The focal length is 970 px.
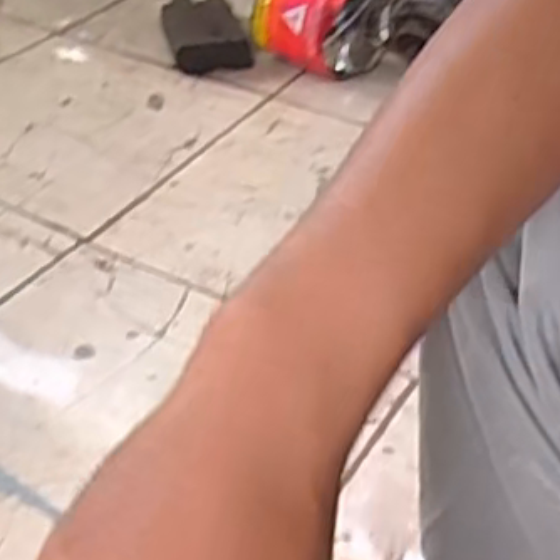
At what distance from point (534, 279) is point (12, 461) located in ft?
1.92

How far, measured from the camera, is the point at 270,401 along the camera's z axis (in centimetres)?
28.3

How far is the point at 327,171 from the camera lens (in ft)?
4.06

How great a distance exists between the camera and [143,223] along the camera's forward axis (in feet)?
3.70

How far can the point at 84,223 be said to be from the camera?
3.690ft

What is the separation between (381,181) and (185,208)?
86.2cm

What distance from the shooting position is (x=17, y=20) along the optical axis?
154.3 cm

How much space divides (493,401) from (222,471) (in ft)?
0.65

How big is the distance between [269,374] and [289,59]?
3.853 ft

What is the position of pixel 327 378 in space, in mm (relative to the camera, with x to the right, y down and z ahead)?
(13, 28, 286)

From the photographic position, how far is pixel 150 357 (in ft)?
3.12

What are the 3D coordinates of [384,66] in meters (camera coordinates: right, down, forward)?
(0.159, -0.323, 1.460)

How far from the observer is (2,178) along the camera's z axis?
3.903 ft

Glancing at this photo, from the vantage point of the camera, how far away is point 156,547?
0.26 metres

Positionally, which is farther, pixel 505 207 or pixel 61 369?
pixel 61 369

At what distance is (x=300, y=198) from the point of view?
1191 mm

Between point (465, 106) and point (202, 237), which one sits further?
point (202, 237)

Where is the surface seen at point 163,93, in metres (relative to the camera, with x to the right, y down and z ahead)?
(-0.166, -0.266, 1.363)

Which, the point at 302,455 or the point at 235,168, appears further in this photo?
the point at 235,168

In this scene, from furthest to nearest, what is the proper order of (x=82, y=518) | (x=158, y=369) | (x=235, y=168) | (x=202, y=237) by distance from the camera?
1. (x=235, y=168)
2. (x=202, y=237)
3. (x=158, y=369)
4. (x=82, y=518)

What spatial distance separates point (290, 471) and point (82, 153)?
102.4 centimetres

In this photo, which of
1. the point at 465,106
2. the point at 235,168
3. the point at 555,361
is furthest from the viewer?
the point at 235,168
